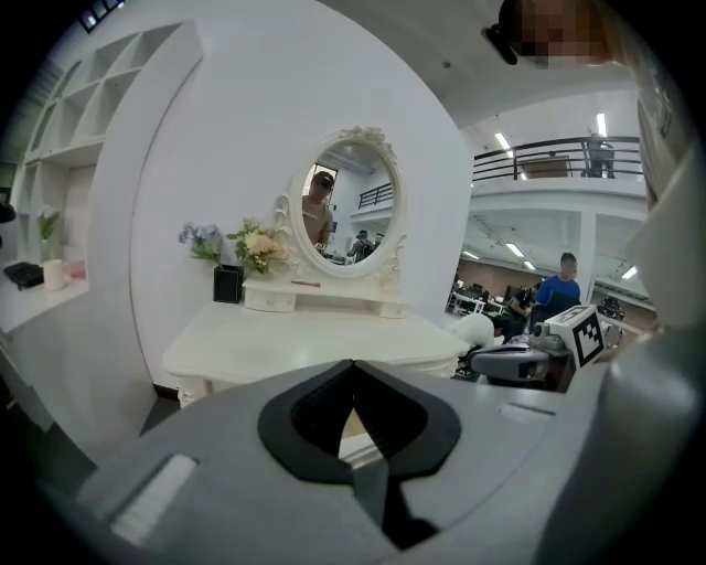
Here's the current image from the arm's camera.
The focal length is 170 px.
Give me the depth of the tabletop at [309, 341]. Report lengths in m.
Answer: 0.448
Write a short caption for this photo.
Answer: Gripper facing a white vanity table
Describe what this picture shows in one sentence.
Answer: A fisheye view past a black-jawed gripper shows a white vanity table with an ornate oval mirror and flowers in a black vase, with white shelves to the left and people in a large open workspace to the right.
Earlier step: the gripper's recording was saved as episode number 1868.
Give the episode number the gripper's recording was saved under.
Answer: The recording was saved as episode number 1868.
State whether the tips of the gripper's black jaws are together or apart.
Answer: Together
